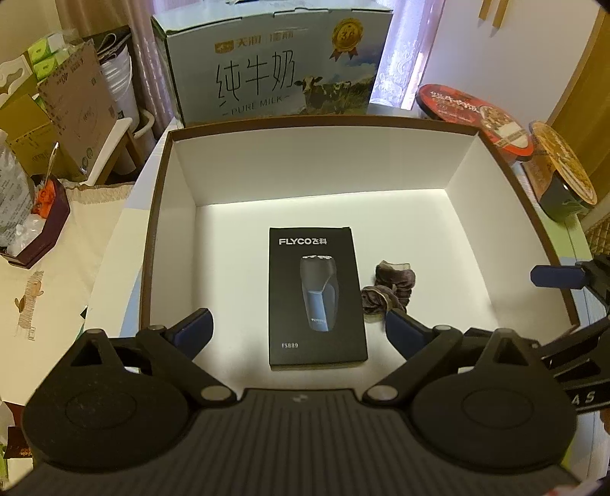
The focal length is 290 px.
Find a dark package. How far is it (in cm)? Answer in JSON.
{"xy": [316, 321], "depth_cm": 22.1}
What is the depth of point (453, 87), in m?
0.830
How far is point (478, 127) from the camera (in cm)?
26.4
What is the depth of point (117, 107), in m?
0.963
